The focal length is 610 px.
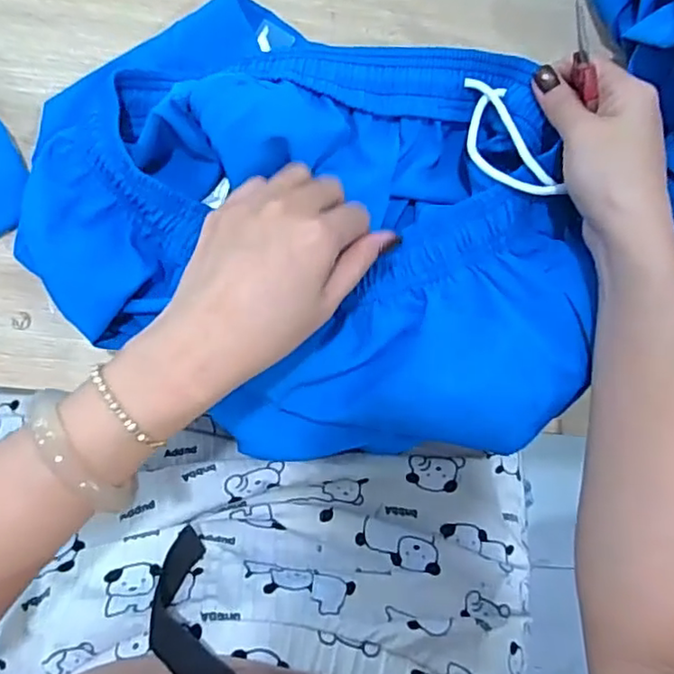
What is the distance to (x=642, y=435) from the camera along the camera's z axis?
0.328 metres

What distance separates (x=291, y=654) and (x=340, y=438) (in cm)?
12.7

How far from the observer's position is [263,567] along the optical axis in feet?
1.271

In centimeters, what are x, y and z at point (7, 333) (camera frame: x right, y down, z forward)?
(-21.4, -0.3, 39.5)

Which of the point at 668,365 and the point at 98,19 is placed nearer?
the point at 668,365

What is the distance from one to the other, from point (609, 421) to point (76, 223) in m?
0.337

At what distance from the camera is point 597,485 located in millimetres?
354

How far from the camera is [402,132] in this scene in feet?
1.266

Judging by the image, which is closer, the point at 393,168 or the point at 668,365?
the point at 668,365

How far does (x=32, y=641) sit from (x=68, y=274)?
8.83 inches

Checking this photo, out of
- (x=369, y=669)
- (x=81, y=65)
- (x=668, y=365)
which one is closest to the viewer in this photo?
(x=668, y=365)

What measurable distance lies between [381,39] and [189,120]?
165 millimetres

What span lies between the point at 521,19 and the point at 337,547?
0.402m

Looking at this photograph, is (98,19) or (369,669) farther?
(98,19)

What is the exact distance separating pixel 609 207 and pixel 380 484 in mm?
260

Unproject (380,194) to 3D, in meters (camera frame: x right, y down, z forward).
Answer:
(0.028, -0.091, 0.380)

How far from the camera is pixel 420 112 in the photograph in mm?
384

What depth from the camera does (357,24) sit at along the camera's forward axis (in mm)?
421

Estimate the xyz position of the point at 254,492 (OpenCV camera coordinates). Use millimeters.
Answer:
(-59, 110, 442)

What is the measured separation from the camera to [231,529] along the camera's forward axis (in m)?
0.414

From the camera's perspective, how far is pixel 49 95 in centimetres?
40.2

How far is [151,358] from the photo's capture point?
282 millimetres

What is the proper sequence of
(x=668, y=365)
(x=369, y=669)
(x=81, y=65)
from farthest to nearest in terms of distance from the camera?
(x=81, y=65), (x=369, y=669), (x=668, y=365)
